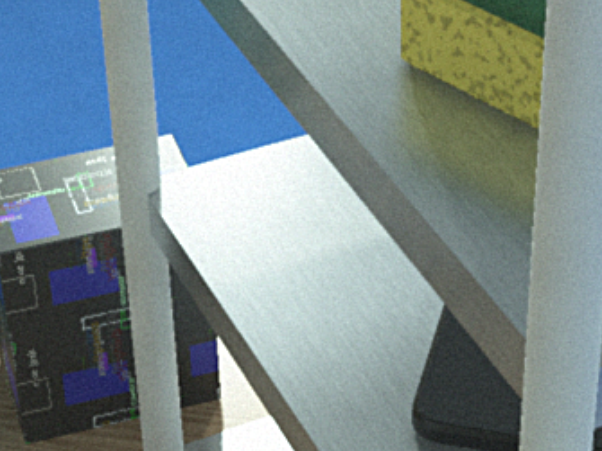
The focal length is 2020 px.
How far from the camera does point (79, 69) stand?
8.335 feet

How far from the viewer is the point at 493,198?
479 mm

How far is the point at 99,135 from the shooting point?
2424 mm

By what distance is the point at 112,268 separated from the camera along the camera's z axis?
2.554ft

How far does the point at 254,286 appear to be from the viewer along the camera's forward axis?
661 mm

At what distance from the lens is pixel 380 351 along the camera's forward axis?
634 mm

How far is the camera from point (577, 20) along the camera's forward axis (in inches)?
14.39

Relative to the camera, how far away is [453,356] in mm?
619
